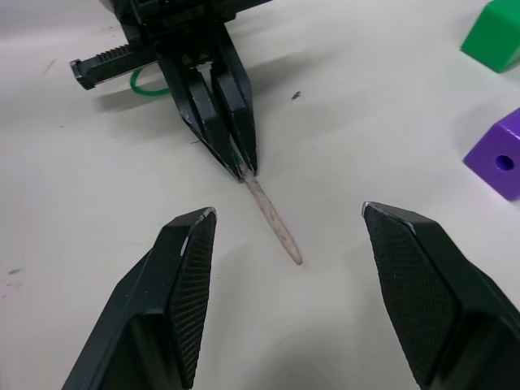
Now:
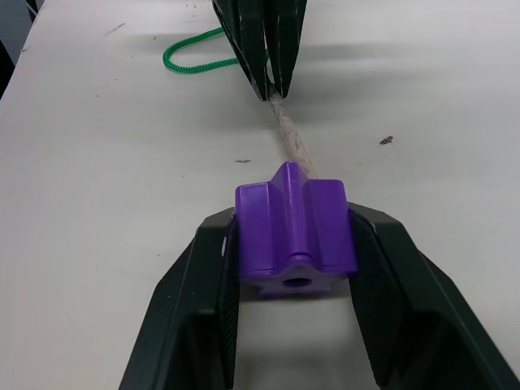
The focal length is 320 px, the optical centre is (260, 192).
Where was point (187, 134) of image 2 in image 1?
[143, 139]
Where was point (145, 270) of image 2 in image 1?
[149, 239]
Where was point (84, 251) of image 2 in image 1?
[101, 242]
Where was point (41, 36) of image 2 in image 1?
out of view
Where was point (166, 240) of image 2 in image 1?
[157, 215]
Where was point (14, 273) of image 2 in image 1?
[56, 272]
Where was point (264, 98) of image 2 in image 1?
moved
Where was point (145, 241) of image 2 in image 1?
[143, 221]
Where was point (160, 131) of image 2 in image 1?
[122, 143]
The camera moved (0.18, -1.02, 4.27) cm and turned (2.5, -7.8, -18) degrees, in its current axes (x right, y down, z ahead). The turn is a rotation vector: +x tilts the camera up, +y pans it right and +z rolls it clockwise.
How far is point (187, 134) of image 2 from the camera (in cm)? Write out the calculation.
In image 1: (143, 139)
Lens distortion: small
Without the rotation = (143, 139) rotated by (-2.5, 7.8, 18) degrees = (209, 129)
Disparity in x = 209 - 187 = 22 px
Pixels from centre = 209 - 260 = -51 px
Depth = (focal length · move right - pixels from centre · move ahead) / disparity = (320 · 0.18 - (-51) · 4.27) / 22 = (57.6 - (-217.77)) / 22 = 275.37 / 22 = 12.5 cm
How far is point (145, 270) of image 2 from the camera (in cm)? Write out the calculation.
In image 1: (149, 239)
Lens distortion: small
Without the rotation = (149, 239) rotated by (-2.5, 7.8, 18) degrees = (184, 222)
Disparity in y = 222 - 270 = -48 px
Pixels from centre = 222 - 192 = 30 px
Depth = (focal length · move down - pixels from centre · move ahead) / disparity = (320 · (-1.02) - 30 · 4.27) / (-48) = (-326.4 - 128.1) / (-48) = -454.5 / (-48) = 9.5 cm
